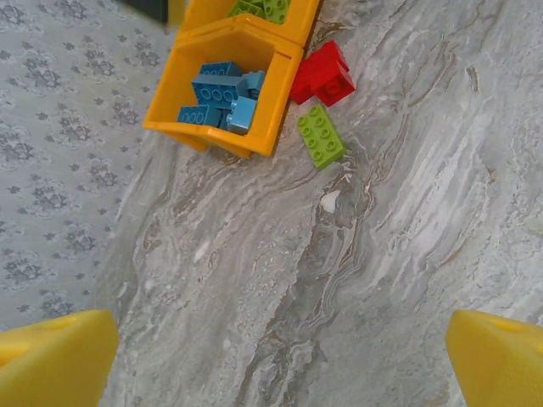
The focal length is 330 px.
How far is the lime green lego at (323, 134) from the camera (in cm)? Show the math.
Actual size ≈ 3.2 cm
Edges: (305, 144), (334, 129)
Size in the image = √((334 − 305)² + (144 − 129)²) = 33 px
Distance from the camera = focal length × actual size / size in the image = 330 × 3.2 / 33 = 32.0 cm
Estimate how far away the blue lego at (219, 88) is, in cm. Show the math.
Actual size ≈ 3.6 cm
Edges: (218, 108), (221, 76)
Size in the image = √((221 − 218)² + (108 − 76)²) = 32 px
Distance from the camera = focal length × actual size / size in the image = 330 × 3.6 / 32 = 37.1 cm
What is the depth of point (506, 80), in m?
0.239
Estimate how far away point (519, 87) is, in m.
0.232
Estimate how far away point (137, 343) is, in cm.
43.6
